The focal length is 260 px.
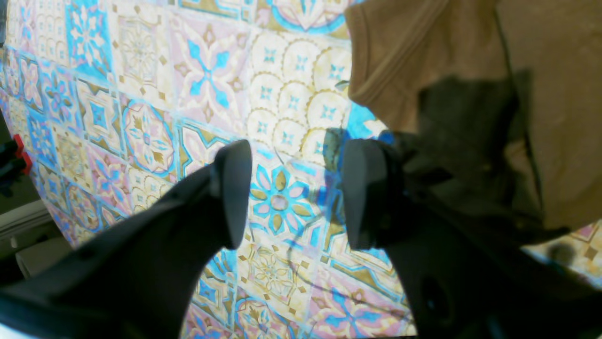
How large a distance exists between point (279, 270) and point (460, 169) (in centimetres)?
20.0

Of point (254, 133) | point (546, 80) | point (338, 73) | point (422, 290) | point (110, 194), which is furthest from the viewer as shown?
point (110, 194)

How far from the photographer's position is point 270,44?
0.194 metres

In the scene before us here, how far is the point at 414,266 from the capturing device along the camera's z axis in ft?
0.266

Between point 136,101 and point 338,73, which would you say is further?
point 136,101

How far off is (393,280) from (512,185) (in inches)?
4.61

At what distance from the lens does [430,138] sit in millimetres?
153

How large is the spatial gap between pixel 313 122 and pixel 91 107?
1.030ft

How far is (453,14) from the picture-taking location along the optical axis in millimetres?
137

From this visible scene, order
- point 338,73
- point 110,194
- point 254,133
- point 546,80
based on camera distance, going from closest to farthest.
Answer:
point 546,80 → point 338,73 → point 254,133 → point 110,194

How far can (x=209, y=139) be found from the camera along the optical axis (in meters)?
0.254

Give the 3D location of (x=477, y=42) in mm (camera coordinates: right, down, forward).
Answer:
(93, -70, 137)

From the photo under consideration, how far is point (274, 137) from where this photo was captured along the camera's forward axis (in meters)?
0.219

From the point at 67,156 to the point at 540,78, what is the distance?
0.561m

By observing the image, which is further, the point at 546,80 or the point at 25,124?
the point at 25,124

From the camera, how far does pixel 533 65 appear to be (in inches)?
5.03

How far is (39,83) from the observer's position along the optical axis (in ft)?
1.215

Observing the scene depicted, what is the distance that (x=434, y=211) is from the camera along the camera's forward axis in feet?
0.235

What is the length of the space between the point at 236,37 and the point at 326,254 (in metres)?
0.201

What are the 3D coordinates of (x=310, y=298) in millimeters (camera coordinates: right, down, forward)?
(4, 130, 262)

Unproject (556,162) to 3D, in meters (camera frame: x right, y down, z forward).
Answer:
(0.134, -0.005, 0.135)

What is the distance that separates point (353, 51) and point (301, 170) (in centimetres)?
9.9

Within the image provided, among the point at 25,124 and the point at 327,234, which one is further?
the point at 25,124
